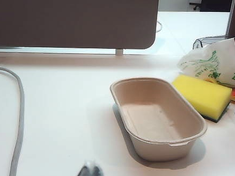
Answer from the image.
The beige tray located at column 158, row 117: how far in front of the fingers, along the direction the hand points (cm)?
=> 25.6
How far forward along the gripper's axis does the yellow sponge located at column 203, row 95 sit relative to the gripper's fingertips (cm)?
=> 28.1
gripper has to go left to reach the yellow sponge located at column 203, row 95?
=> No
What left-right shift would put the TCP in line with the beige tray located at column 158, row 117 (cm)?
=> right by 8.2
